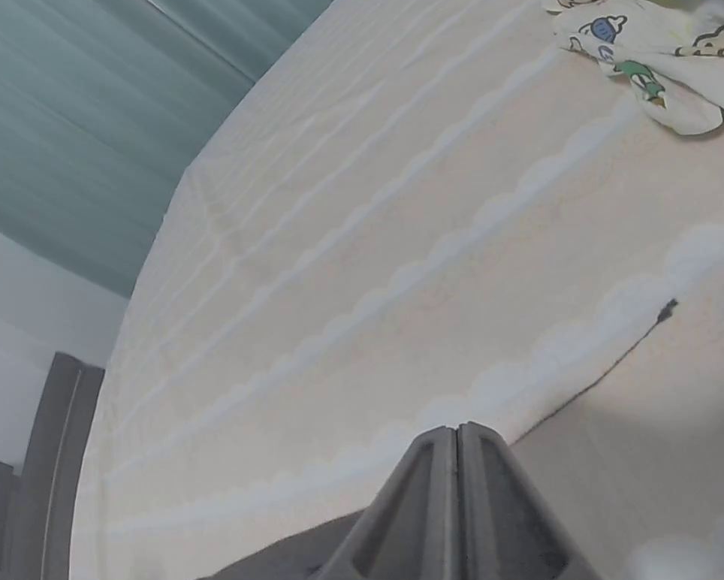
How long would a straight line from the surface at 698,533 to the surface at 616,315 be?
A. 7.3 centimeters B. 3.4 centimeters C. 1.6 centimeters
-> A.
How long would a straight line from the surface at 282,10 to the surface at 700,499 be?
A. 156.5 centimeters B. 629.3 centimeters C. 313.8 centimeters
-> A.
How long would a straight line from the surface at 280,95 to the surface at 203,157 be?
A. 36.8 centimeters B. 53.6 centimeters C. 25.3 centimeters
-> B.
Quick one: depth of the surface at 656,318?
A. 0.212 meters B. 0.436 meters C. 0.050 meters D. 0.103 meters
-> D.
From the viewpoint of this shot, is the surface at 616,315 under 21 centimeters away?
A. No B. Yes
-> B.
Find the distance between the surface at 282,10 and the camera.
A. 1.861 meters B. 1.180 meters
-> B.
